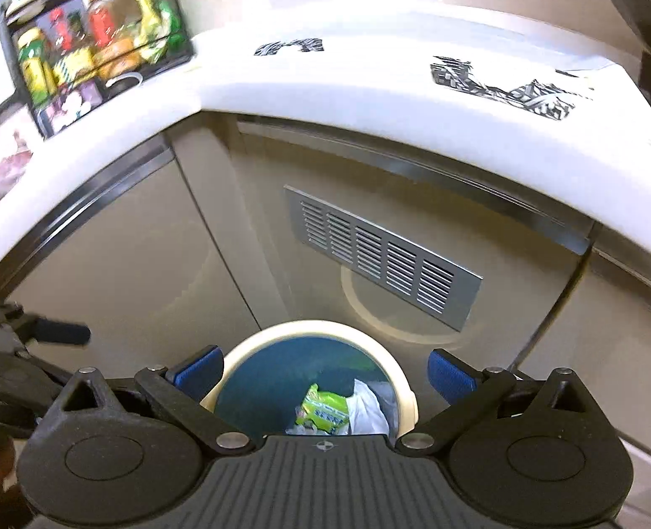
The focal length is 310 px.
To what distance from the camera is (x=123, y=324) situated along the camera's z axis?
0.366 meters

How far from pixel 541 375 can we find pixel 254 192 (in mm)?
402

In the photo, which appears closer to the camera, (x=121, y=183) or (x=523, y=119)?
(x=523, y=119)

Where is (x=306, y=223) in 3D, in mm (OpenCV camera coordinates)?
(-23, -49, 370)

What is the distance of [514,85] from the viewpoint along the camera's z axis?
0.119m

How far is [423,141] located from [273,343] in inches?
14.68

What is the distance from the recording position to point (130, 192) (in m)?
0.309

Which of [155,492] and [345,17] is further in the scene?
[345,17]

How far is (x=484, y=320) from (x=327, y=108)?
0.218 m

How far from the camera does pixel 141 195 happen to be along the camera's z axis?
32.1 centimetres

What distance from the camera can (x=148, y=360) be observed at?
0.425 m

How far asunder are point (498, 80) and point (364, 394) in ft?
1.578

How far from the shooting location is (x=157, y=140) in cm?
30.6

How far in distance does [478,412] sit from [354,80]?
18.7cm

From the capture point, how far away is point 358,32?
15.45 inches

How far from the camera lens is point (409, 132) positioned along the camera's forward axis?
17.1 centimetres

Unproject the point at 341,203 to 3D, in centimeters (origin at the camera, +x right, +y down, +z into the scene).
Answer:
(1.5, -5.9, 30.0)

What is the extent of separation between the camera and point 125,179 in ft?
0.972

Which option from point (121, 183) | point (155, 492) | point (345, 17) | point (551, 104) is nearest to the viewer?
point (155, 492)

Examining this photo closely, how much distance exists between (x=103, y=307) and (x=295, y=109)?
1.099 feet

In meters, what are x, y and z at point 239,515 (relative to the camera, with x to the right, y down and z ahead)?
(-0.013, 0.038, 0.035)

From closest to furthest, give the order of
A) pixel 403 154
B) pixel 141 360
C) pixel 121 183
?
pixel 403 154
pixel 121 183
pixel 141 360
